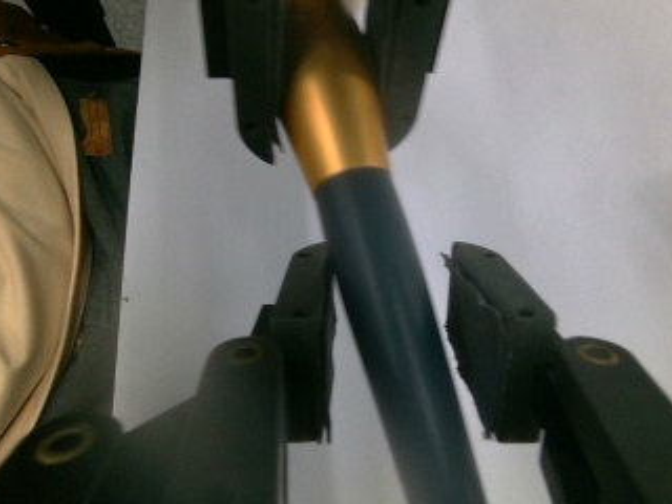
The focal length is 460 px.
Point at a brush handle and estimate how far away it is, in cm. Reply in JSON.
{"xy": [376, 265], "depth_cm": 9.0}
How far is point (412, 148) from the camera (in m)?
0.199
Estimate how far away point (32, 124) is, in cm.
29.0
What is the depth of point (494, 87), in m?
0.205
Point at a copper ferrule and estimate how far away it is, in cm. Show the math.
Location: (332, 118)
Edges: (286, 98), (372, 79)
Span in pixels = sqrt((372 - 286)^2 + (98 - 79)^2) = 88 px
True span ≈ 1.9 cm
Distance = focal length * true span / span in pixels = 460 * 1.9 / 88 = 9.9 cm
